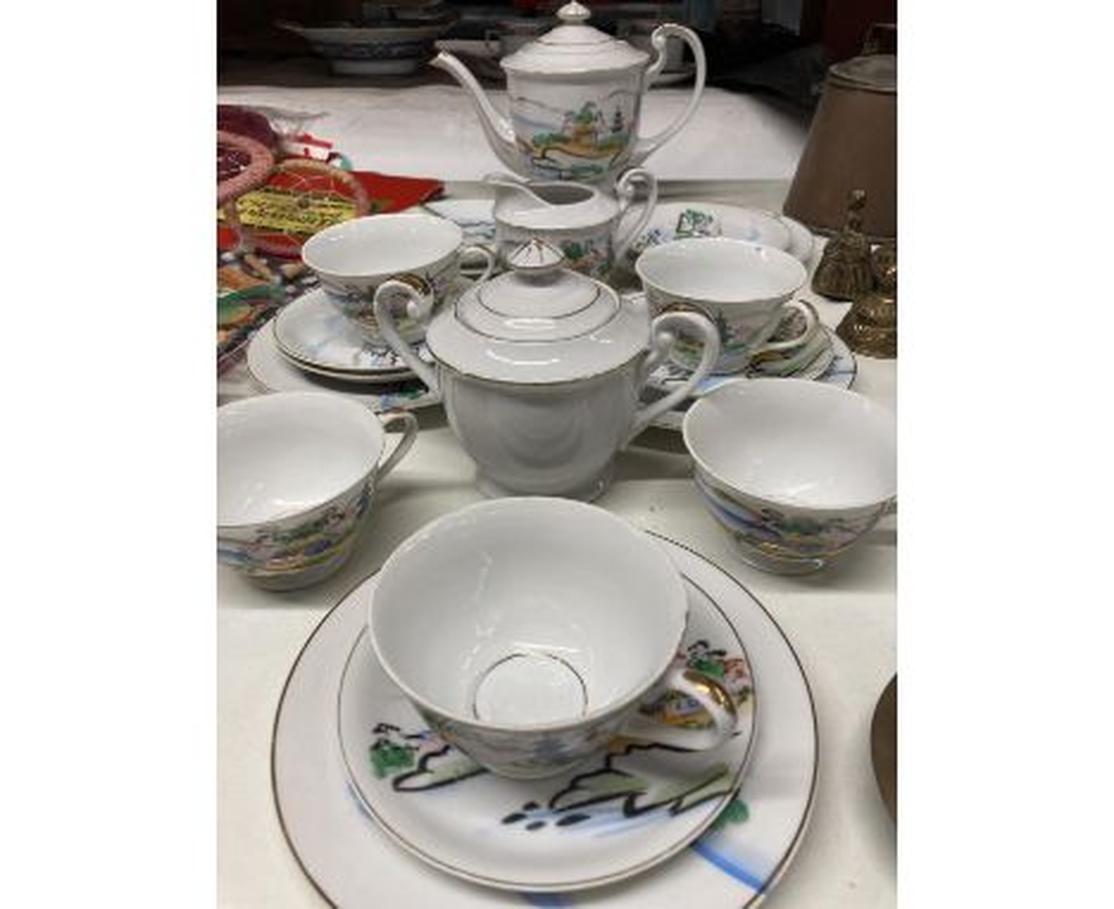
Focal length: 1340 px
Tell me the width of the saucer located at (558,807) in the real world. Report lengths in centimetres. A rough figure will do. 13 cm
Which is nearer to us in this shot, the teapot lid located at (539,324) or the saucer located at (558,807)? The saucer
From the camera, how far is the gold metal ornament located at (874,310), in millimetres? 710 mm
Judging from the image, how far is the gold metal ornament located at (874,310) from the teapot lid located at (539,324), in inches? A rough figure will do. 10 in
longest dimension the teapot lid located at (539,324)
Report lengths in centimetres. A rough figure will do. 9 cm
